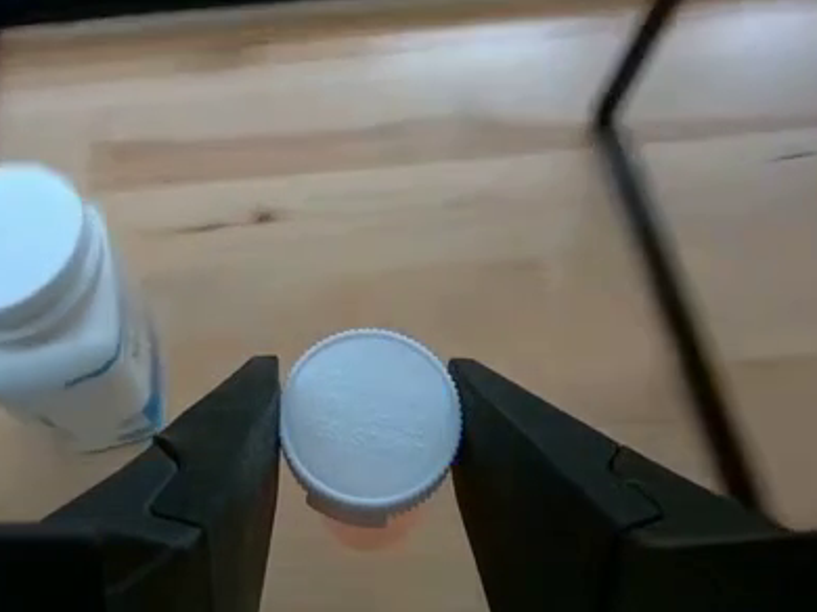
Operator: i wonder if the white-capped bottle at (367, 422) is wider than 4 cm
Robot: No
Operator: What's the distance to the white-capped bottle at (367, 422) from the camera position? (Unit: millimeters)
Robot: Roughly 96 mm
